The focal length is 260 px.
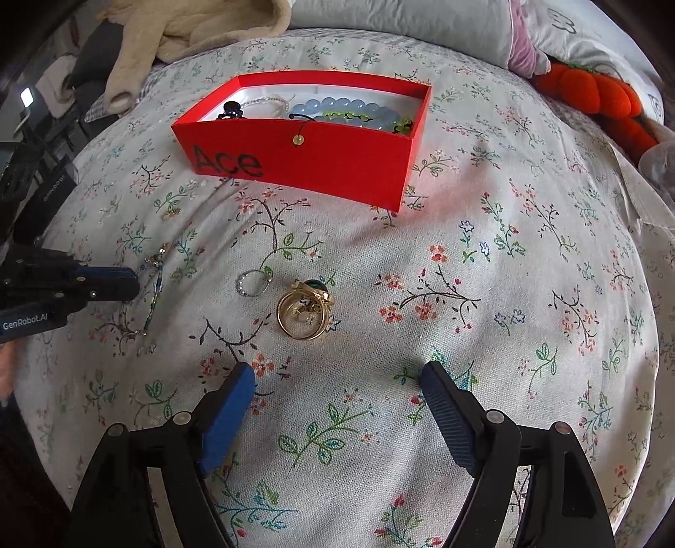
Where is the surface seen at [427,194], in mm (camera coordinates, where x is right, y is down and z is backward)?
(61, -70, -164)

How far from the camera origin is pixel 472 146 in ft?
0.622

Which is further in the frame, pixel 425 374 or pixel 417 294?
pixel 417 294

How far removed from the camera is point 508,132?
0.230 m

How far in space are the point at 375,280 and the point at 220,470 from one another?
0.121 metres

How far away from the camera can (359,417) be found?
0.352ft

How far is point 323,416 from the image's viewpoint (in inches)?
4.18

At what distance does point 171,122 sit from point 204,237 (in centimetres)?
25.0

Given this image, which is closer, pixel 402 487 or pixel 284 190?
pixel 402 487

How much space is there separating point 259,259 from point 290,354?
56 millimetres

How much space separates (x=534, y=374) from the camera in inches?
4.37

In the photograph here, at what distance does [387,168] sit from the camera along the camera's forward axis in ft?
0.416

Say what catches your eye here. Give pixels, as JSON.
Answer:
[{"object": "cream towel", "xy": [185, 30]}, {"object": "small silver ring", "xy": [252, 283]}, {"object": "large gold ring", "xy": [305, 310]}]

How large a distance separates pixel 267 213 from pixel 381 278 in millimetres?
80

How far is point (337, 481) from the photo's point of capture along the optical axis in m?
0.092

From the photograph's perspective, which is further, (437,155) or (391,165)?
(437,155)

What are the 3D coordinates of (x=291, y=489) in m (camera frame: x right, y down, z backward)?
(-0.020, 0.082, -0.087)

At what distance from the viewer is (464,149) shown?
186mm
